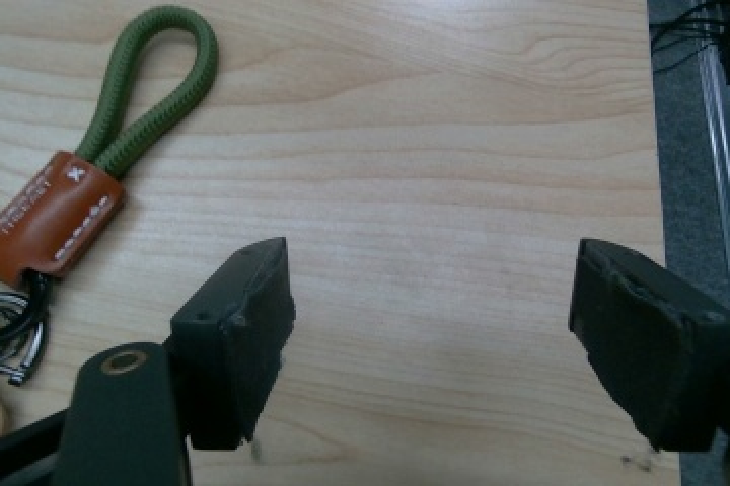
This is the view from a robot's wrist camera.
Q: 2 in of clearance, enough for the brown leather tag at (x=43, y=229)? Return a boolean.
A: true
